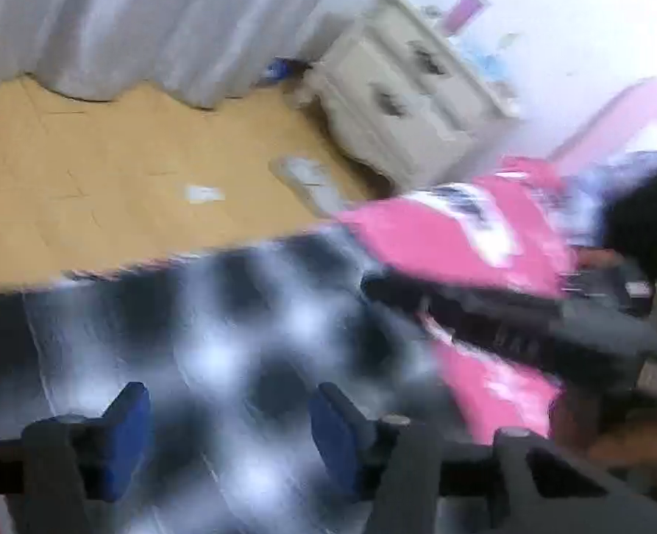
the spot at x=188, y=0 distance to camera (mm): 1175
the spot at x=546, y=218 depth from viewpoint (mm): 1258
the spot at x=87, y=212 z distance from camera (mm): 958
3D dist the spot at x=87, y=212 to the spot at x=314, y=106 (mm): 1042
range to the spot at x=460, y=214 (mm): 812
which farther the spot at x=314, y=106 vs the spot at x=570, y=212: spot at x=314, y=106
